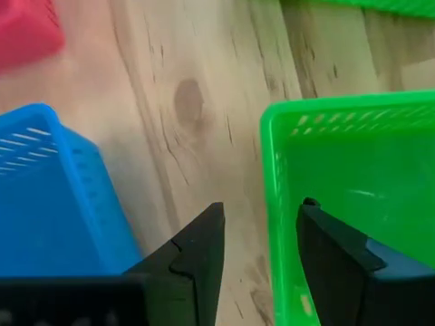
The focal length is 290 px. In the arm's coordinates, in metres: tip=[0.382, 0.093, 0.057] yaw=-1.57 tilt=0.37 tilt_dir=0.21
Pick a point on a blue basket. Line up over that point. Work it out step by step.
Blue basket: pixel (21, 191)
Where the gripper would land: (263, 211)
Error right in the picture ≈ -0.145 m
Error up in the picture ≈ 0.001 m
Picture right, in the arm's axes = (cos(yaw), sin(yaw)) = (cos(-1.57), sin(-1.57)) = (0.001, -1.000)
Picture up, in the arm's axes = (-sin(yaw), cos(yaw)) = (1.000, 0.001)
Move = error right × picture right + error up × picture up = -0.145 × (0.001, -1.000) + 0.001 × (1.000, 0.001) = (0.001, 0.145) m
Goal = tip + move = (0.382, 0.093) + (0.001, 0.145) = (0.383, 0.238) m
Length of the move = √(0.001² + 0.145²) = 0.145 m
Lined up to begin with (within 0.02 m)? 0.145 ≥ 0.02, so no
